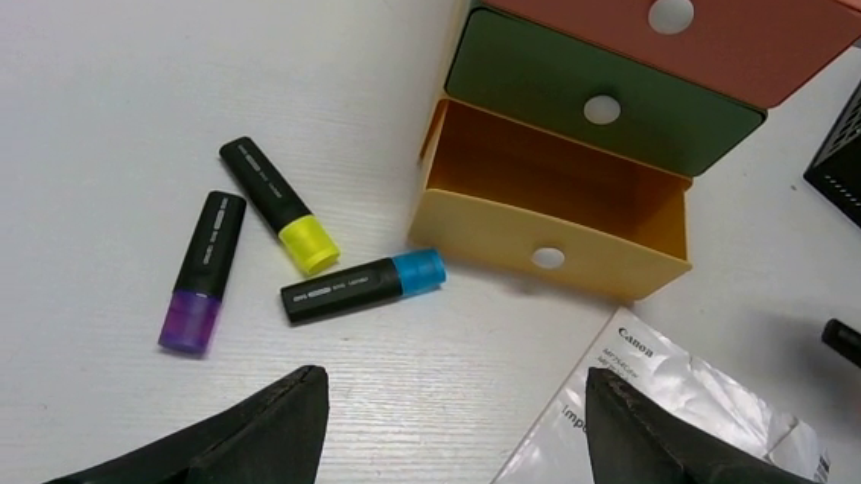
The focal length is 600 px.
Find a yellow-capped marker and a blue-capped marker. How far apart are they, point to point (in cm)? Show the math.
Yellow-capped marker: pixel (306, 239), depth ≈ 37.6 cm
Blue-capped marker: pixel (403, 276), depth ≈ 38.8 cm
Gap in the image plane ≈ 6.4 cm
Depth gap = 38.8 − 37.6 = 1.2 cm
Distance = √(gap in the image plane² + depth gap²) = √(6.4² + 1.2²) = 6.5 cm
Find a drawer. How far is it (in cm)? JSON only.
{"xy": [741, 19], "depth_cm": 29.4}
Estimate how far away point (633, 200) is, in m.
0.48
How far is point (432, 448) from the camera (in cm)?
36.9
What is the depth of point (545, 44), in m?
0.33
